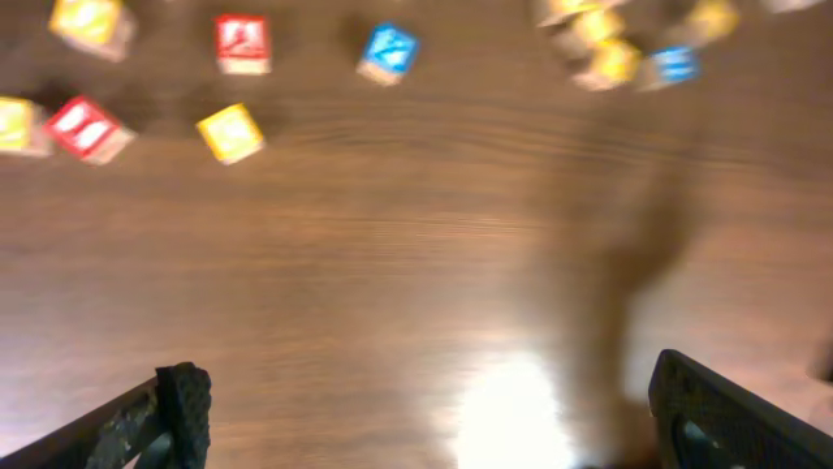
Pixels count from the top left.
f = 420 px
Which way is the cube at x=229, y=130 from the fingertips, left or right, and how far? left 131 millimetres
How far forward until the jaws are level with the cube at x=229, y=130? 225 millimetres
